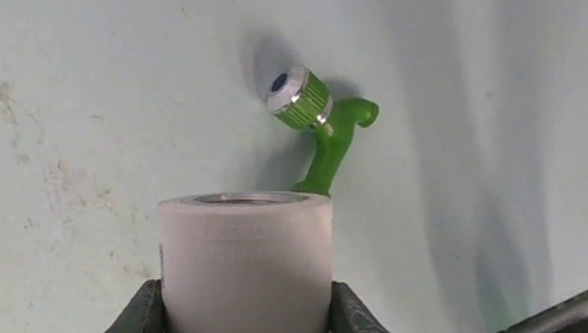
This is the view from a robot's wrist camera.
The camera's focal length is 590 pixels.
measured distance the surface at column 143, row 63 to the surface at column 304, row 72 (mm) ... 105
camera depth of the surface at column 349, row 55 (mm) ... 464
the surface at column 274, row 4 → the surface at column 124, row 54 length (mm) ... 118
estimated 3D distance, the surface at column 202, row 136 to the surface at column 349, row 55 (mm) ... 138
estimated depth of the surface at column 253, row 79 (mm) ... 421
the surface at column 143, row 63 camera depth (mm) ... 382
viewer distance to the surface at column 274, row 4 (mm) ... 435
